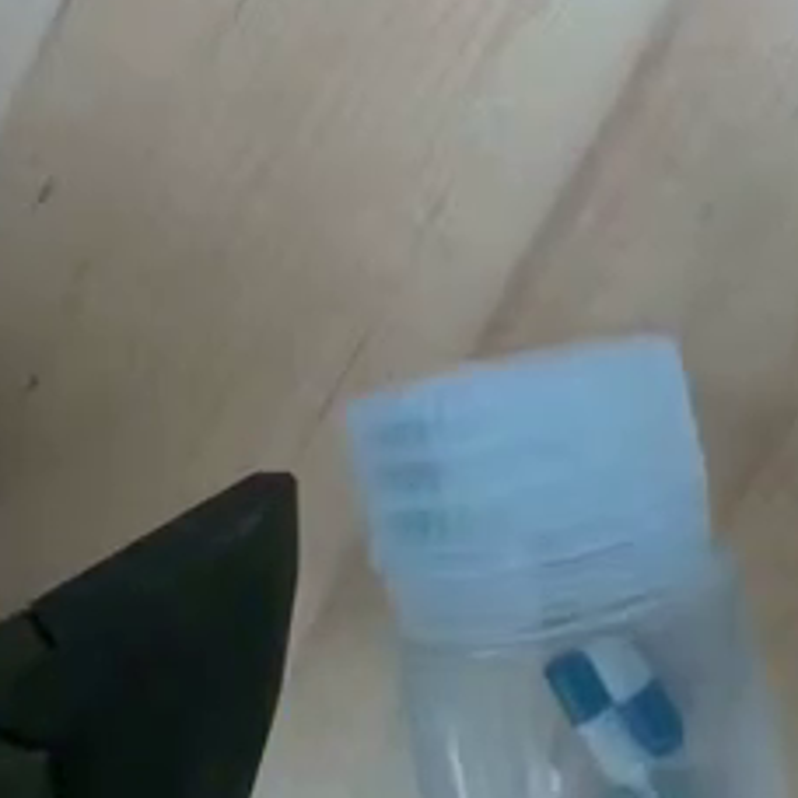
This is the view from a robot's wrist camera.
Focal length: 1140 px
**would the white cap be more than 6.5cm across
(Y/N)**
N

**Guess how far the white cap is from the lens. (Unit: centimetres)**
about 11.3cm

